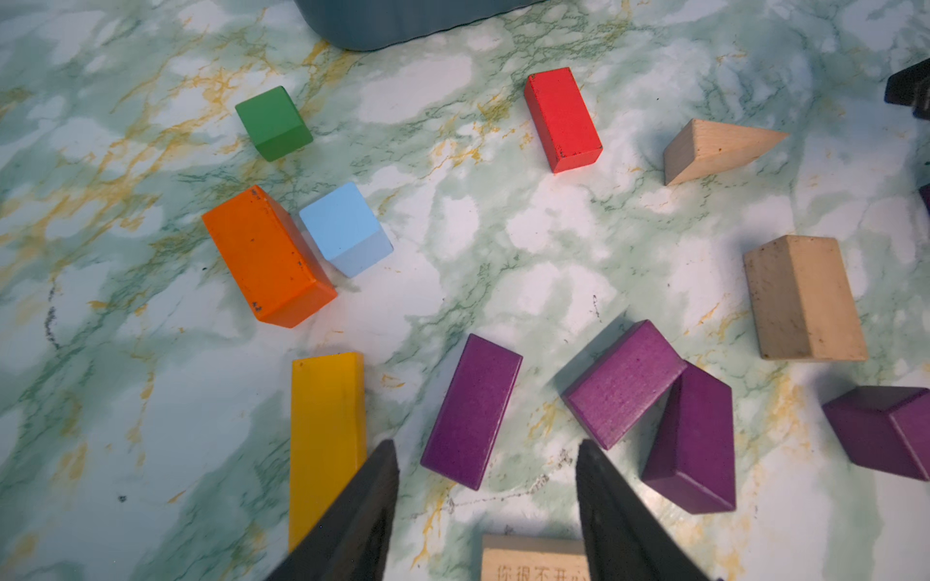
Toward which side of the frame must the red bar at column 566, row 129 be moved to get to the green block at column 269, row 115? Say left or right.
Left.
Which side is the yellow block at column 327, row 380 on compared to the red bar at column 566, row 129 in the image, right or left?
Left.
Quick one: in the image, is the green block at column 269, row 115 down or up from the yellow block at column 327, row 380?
Up.
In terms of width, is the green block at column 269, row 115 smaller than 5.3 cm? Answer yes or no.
Yes.
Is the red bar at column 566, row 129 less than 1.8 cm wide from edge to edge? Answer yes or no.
No.
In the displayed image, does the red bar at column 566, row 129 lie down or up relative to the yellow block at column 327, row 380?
Up.
